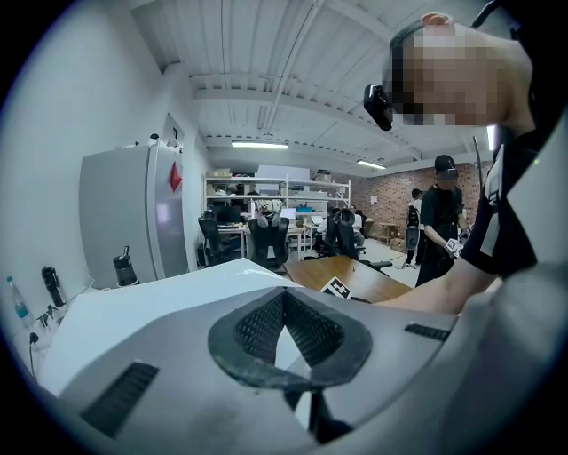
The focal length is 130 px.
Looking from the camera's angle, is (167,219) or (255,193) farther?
(255,193)

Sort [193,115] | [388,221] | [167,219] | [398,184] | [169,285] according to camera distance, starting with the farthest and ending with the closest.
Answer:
[388,221] → [398,184] → [193,115] → [167,219] → [169,285]

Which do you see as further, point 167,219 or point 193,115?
point 193,115

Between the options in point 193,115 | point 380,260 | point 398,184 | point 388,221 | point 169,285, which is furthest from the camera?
point 388,221

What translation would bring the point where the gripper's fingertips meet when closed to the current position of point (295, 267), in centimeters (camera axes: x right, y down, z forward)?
(8.0, 28.5, 85.5)

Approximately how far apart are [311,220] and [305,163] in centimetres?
171.2

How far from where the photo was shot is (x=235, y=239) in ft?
8.225

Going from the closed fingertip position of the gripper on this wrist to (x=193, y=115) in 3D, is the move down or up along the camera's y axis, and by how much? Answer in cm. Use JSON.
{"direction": "up", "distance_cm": 164.4}

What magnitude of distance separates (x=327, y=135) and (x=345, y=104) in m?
1.145

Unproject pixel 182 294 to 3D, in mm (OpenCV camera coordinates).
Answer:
(-195, 140, 201)

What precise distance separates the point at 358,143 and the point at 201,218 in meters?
4.005

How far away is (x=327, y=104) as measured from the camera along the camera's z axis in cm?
174.8

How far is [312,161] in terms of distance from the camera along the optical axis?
148.17 inches

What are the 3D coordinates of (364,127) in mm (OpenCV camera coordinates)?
(1520, -1787, 2007)

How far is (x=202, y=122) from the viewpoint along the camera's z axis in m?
2.104

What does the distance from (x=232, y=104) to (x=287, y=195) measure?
2.223 metres

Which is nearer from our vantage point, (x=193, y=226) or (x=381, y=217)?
(x=193, y=226)

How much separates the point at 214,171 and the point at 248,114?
1.432m

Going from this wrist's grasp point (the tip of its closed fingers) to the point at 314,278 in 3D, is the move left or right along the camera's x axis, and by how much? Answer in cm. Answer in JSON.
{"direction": "right", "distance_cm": 18.4}

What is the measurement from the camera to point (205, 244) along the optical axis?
2141 mm

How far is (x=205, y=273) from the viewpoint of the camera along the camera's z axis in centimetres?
29.1

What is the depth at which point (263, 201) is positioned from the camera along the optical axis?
4.891 feet

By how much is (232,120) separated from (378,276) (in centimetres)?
328.0

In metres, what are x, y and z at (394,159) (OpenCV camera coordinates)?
(3.649, -2.056, 3.453)

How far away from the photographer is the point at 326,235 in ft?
8.601

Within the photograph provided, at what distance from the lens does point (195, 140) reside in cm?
212.5

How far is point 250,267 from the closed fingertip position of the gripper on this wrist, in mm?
254
